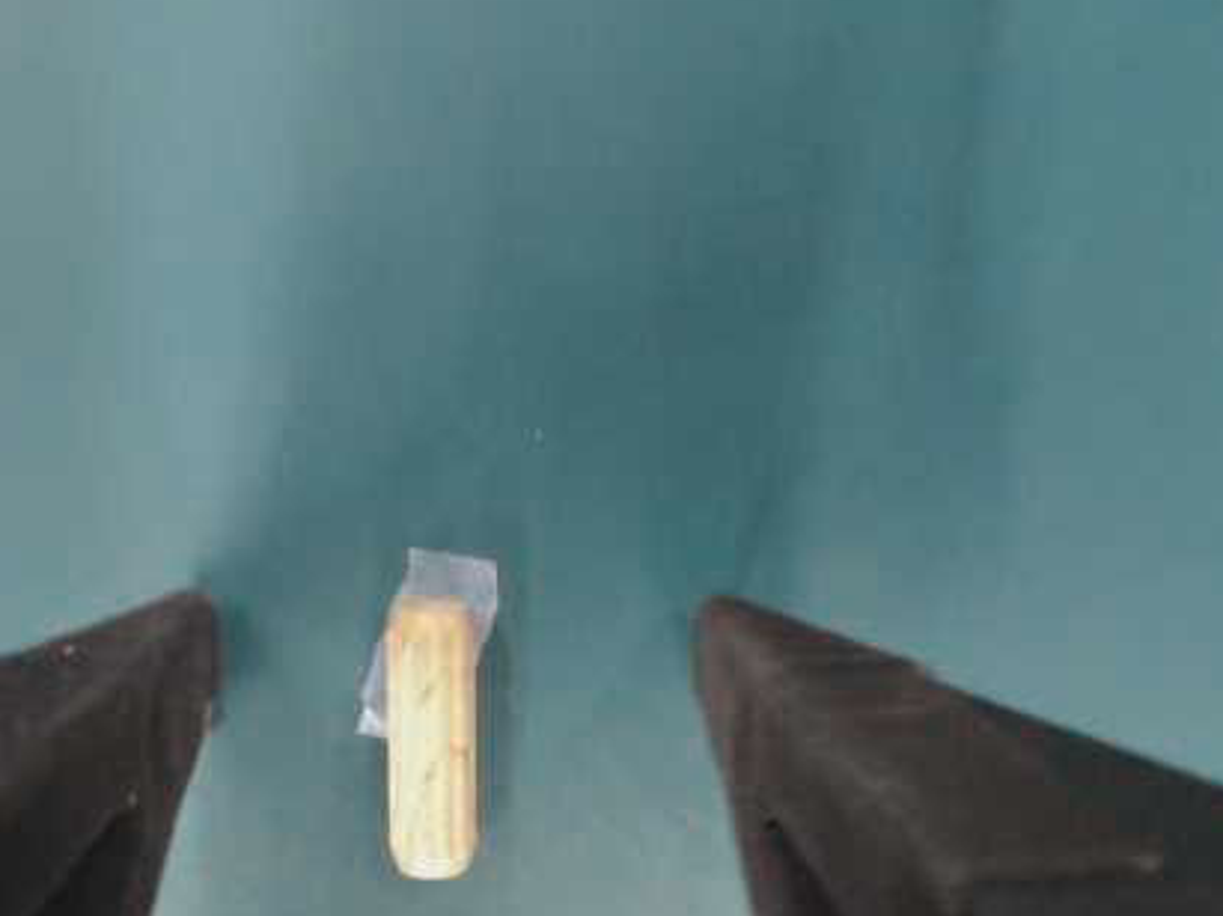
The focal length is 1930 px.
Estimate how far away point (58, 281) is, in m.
0.173
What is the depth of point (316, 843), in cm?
18.5
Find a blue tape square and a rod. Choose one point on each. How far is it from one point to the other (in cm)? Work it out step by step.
Blue tape square: pixel (447, 587), depth ≈ 18.0 cm
Rod: pixel (429, 736), depth ≈ 17.8 cm
Gap across the image ≈ 1.4 cm
Depth gap = 18.0 − 17.8 = 0.2 cm
Distance = √(gap across the image² + depth gap²) = √(1.4² + 0.2²) = 1.4 cm
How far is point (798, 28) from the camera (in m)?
0.171
